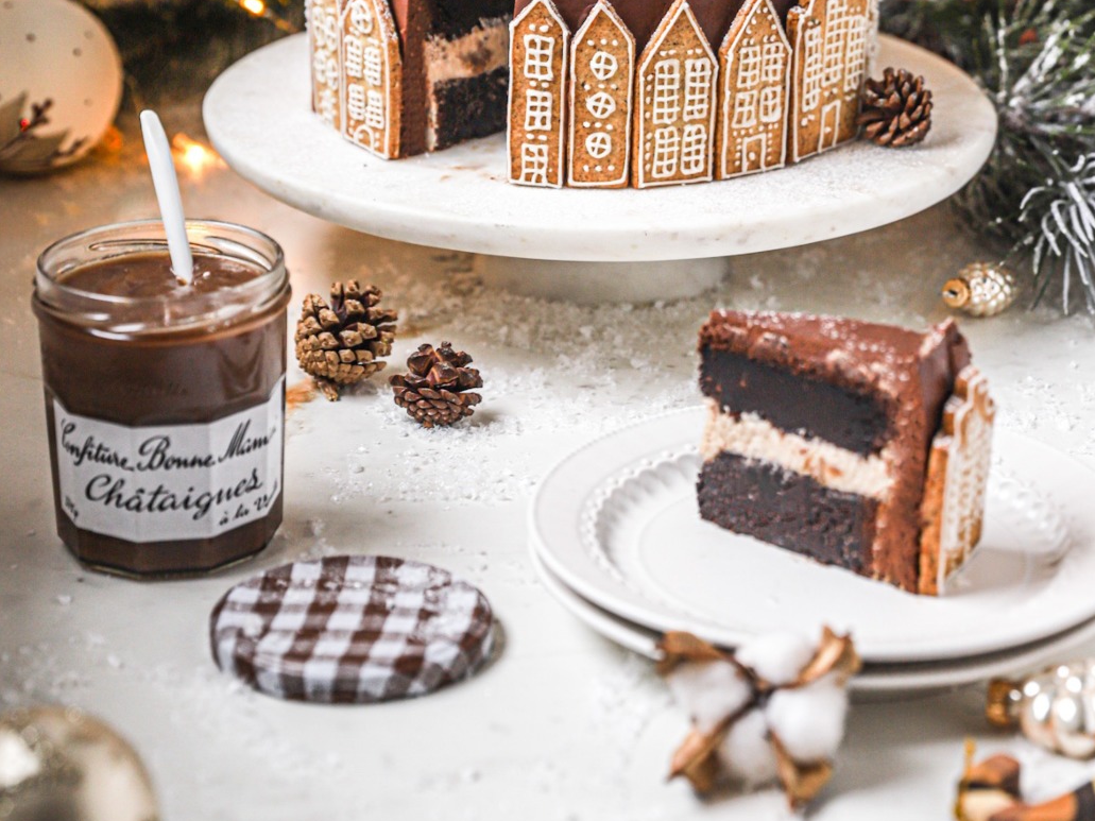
Question: Tell me the distance between the camera and the white marble cake stand. I need it in metres. Tell me briefly.
Answer: Approximately 0.955m.

Question: If I'm looking through this camera, how far away is the stacked white plate at pixel [755, 589]? I need it in metres. Tell me briefly.
Answer: 0.789m from the camera.

Question: What's the distance from my viewpoint to the glass jam jar? I need it in metres. Tell me briefly.
Answer: The glass jam jar sits about 0.804m away.

Question: does the camera sit more than 0.6m from the slice of chocolate cake at pixel [847, 441]
Answer: yes

Question: Tell me the distance between the camera and pixel [774, 693]. I need it in metres. Tell me briefly.
Answer: Estimated at 0.730m.

Question: In terms of distance to the camera, which is greater: pixel [346, 467] or pixel [612, 746]? Tell me briefly.
Answer: I think pixel [346, 467].

Question: The checkered jar lid closer than 2m to the lens?
Answer: yes

